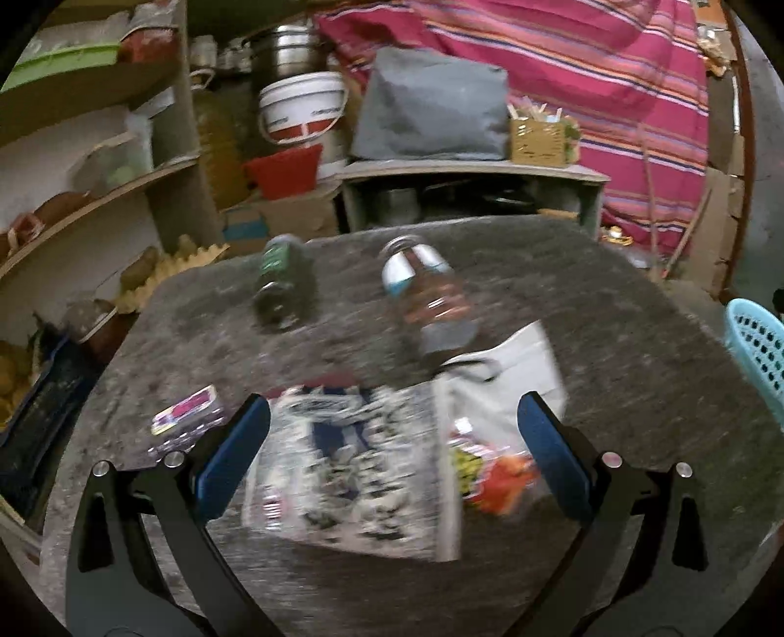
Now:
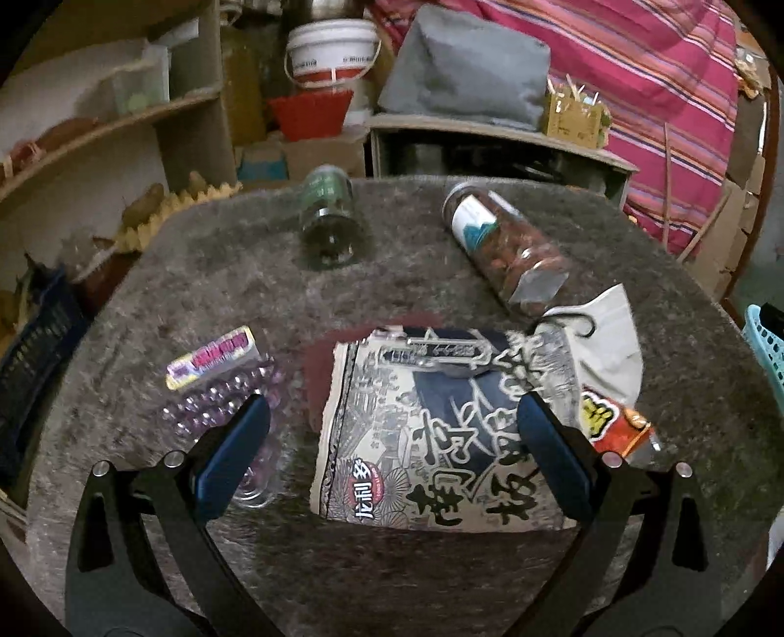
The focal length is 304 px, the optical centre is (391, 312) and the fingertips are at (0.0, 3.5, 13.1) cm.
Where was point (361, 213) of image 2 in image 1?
[314, 277]
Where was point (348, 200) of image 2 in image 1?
[291, 269]
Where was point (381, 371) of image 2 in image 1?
[286, 421]
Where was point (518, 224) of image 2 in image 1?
[435, 276]
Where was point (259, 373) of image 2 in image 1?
[215, 422]
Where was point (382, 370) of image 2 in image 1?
[287, 420]
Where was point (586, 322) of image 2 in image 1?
[486, 367]
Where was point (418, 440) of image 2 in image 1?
[308, 474]
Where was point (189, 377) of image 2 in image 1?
[168, 425]
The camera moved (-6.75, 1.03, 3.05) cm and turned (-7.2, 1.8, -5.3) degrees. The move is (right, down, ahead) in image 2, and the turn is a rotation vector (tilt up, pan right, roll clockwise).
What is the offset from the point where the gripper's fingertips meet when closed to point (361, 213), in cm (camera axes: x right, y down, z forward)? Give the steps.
In image 1: (314, 277)
Lens distortion: small
Without the rotation = (314, 277) rotated by (7.2, -1.8, 5.3) degrees = (307, 229)
Disparity in x = 307 - 361 = -54 px
Pixels from centre = 307 - 391 = -84 px
Depth = (focal length * move right - pixels from centre * move ahead) / disparity = (304 * (-6.75) - (-84) * 3.05) / (-54) = (-2052 - (-256.2)) / (-54) = -1795.8 / (-54) = 33.3 cm
Right of the camera ≈ -3.4 cm
Down from the camera ≈ -11.2 cm
Offset = (right, down, depth) - fingertips = (-3.4, -11.2, 33.3) - (0.0, 3.5, 13.1) = (-3.4, -14.7, 20.2) cm
Would the fingertips close on that exact spot? no
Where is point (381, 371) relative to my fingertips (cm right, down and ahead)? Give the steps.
In image 1: (286, 421)
Lens distortion: too large to triangulate
Depth by eye ≈ 13.9 cm
Right of the camera = (x - centre x) * depth / focal length = (381 - 391) * 13.9 / 304 = -0.5 cm
Down from the camera = (y - centre y) * depth / focal length = (371 - 312) * 13.9 / 304 = 2.7 cm
Offset = (right, down, depth) - fingertips = (-0.5, 2.7, 13.9) - (0.0, 3.5, 13.1) = (-0.5, -0.8, 0.8) cm
Would the fingertips close on that exact spot? maybe
